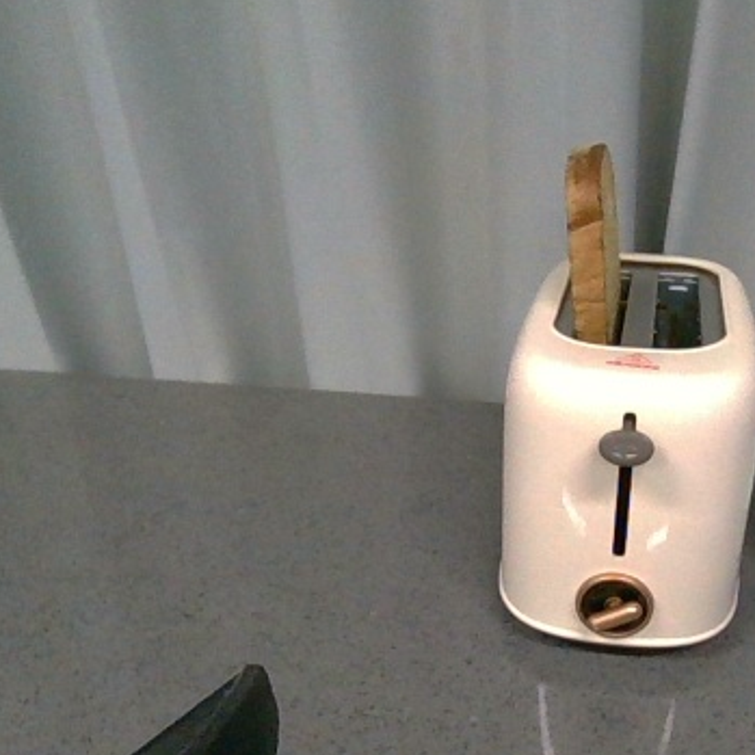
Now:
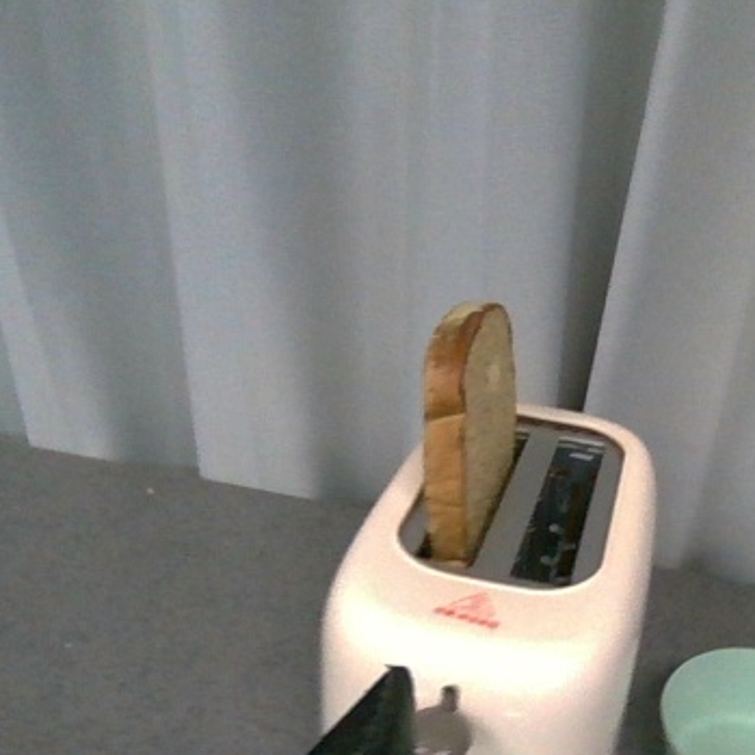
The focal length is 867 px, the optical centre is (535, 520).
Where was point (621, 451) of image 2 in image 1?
[714, 275]
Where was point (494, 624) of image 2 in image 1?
[655, 367]
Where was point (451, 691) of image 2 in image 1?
[630, 417]
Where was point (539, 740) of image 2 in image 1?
[701, 458]
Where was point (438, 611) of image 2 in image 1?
[608, 363]
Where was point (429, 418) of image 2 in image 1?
[572, 228]
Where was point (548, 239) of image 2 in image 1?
[620, 121]
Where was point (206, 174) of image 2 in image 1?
[316, 95]
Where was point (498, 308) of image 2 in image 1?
[608, 151]
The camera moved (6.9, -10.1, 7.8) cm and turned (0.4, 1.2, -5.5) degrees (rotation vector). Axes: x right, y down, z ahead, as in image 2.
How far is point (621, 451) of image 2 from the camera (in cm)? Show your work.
Match in image 1: (714, 275)
Lens distortion: small
Without the rotation = (714, 275) rotated by (-0.4, -1.2, 5.5) degrees = (717, 300)
Shift in y = 300 - 451 = -151 px
Pixels from centre = 300 - 520 = -220 px
Depth = (focal length * move down - pixels from centre * move ahead) / shift = (867 * (-10.1) - (-220) * 7.8) / (-151) = (-8756.7 - (-1716)) / (-151) = -7040.7 / (-151) = 46.6 cm
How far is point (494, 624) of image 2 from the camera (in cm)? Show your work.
Match in image 1: (655, 367)
Lens distortion: small
Without the rotation = (655, 367) rotated by (-0.4, -1.2, 5.5) degrees = (650, 385)
Shift in y = 385 - 624 = -239 px
Pixels from centre = 385 - 520 = -135 px
Depth = (focal length * move down - pixels from centre * move ahead) / shift = (867 * (-10.1) - (-135) * 7.8) / (-239) = (-8756.7 - (-1053)) / (-239) = -7703.7 / (-239) = 32.2 cm
